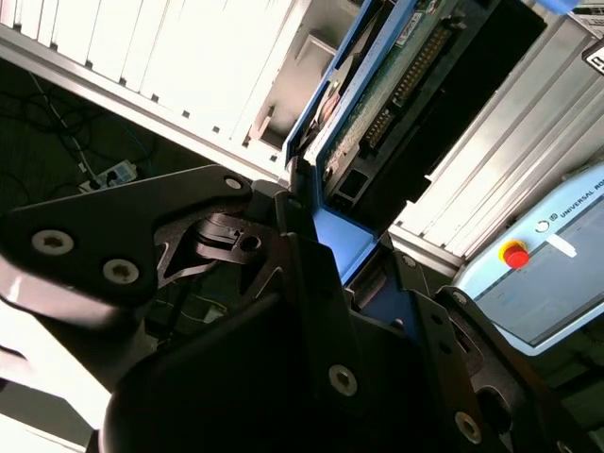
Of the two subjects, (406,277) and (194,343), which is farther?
(406,277)

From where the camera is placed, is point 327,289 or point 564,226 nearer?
point 327,289

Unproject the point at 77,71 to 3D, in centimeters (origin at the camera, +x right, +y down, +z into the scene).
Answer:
(-25.9, -17.8, 42.9)

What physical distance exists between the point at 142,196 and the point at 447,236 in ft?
1.698

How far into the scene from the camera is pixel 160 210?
0.087 m

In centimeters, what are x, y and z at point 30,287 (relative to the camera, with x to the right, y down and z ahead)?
(-4.5, 1.1, 6.2)

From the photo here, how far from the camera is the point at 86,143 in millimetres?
1349

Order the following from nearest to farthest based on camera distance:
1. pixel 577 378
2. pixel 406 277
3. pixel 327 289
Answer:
pixel 327 289, pixel 406 277, pixel 577 378

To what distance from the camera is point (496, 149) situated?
1.551 ft

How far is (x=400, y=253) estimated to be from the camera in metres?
0.133

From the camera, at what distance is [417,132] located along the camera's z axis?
0.389 feet

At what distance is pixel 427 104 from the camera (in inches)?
4.51

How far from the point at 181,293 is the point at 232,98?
1.300m

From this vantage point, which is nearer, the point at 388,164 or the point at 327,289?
the point at 327,289

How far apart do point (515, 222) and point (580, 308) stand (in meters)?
0.183

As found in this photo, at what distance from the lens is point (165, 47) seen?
1.369 ft

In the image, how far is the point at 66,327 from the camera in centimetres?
6.6

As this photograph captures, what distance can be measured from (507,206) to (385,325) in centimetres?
49.7

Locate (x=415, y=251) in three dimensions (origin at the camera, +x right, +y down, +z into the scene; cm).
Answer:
(17.0, 4.0, 55.3)

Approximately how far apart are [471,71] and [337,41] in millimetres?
336

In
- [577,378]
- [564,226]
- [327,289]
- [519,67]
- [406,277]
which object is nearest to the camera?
[327,289]

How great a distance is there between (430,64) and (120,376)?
112 millimetres

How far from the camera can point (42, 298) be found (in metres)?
0.063
